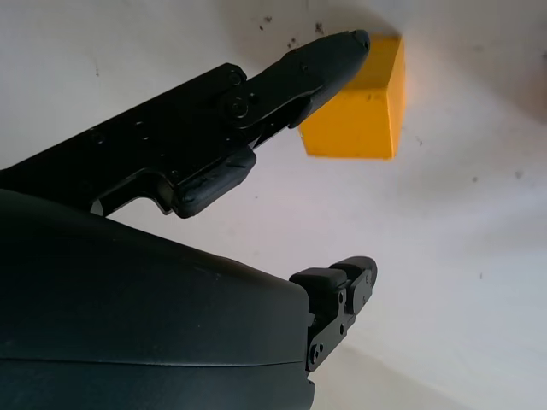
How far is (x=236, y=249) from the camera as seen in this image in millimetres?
457

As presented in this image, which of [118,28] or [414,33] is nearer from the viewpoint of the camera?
[414,33]

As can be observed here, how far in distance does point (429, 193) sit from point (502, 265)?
0.106 m

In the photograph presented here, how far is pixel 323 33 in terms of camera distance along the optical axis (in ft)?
0.604

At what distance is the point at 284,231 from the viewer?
369 mm

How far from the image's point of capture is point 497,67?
164 millimetres

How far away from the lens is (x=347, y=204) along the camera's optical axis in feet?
0.964

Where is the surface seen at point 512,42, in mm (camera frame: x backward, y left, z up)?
(-154, -107, 76)

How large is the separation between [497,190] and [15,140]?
1.747 feet

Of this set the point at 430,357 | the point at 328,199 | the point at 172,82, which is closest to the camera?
the point at 172,82

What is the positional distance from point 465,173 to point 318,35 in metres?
0.132

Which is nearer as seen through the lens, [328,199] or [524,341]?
[328,199]

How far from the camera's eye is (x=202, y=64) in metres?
0.231

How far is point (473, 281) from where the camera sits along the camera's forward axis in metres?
0.320

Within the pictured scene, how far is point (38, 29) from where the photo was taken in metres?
0.262

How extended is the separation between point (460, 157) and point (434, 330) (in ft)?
1.031

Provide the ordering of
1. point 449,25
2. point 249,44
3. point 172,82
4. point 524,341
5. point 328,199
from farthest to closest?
point 524,341
point 328,199
point 172,82
point 249,44
point 449,25

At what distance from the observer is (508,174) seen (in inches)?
8.30

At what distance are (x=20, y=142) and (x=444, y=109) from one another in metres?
0.491

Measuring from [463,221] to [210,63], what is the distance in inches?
8.72

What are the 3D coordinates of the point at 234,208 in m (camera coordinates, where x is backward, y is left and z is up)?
(-0.368, 0.050, -0.003)

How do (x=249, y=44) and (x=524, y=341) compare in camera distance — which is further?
(x=524, y=341)

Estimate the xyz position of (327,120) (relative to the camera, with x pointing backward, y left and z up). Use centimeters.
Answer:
(-16.9, -2.4, 4.3)
